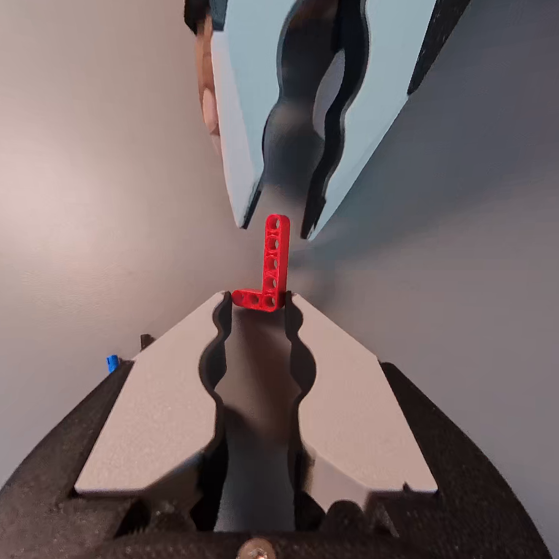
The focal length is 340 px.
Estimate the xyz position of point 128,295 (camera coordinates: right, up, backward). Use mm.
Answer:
(-74, -9, -160)

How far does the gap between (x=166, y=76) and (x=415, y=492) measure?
0.742 ft

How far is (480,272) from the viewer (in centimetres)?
16.3

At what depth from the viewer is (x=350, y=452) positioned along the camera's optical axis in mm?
67

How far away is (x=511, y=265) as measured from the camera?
0.537 ft

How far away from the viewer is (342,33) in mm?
147

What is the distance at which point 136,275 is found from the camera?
0.537ft

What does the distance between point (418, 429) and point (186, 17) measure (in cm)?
16.7

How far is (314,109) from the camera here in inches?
7.36

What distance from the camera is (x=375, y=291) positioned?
160 mm

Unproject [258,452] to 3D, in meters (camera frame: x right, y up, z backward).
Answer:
(-0.009, -0.075, -0.135)

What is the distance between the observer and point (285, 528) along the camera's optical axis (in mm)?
125

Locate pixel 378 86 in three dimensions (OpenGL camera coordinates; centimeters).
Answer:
(3.5, 6.8, -13.7)

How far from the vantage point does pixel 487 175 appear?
180mm
